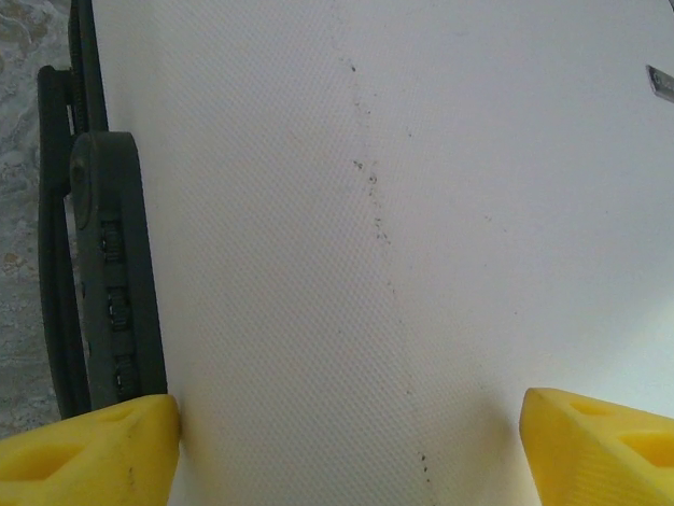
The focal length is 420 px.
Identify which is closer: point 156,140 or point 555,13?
point 156,140

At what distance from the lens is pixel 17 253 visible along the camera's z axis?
0.223 metres

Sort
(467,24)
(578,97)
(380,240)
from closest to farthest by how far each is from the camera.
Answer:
1. (380,240)
2. (467,24)
3. (578,97)

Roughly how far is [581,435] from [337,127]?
3.00 inches

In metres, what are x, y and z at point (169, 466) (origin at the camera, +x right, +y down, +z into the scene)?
(-0.035, 0.045, 0.088)

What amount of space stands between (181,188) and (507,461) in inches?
3.83

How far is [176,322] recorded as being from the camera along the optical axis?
94 millimetres

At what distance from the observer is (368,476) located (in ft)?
0.277

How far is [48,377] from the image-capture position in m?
0.220

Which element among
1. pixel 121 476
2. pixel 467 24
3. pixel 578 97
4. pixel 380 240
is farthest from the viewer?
pixel 578 97

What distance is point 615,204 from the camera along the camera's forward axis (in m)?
0.152

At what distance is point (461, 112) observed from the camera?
11.8 cm

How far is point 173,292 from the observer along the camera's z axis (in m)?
0.094

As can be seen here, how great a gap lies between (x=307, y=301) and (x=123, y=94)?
7.0 cm

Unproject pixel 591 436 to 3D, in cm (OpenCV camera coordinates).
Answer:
(4.1, 3.0, 6.7)

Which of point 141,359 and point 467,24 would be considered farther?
point 467,24

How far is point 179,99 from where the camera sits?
94mm

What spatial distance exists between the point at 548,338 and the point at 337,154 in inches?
3.06

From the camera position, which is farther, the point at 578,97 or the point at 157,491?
the point at 578,97

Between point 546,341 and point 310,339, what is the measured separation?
0.070 m

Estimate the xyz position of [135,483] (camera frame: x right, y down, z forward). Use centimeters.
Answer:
(-3.6, 4.1, 7.5)

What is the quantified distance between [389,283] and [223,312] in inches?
1.42

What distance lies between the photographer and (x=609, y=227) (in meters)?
0.146
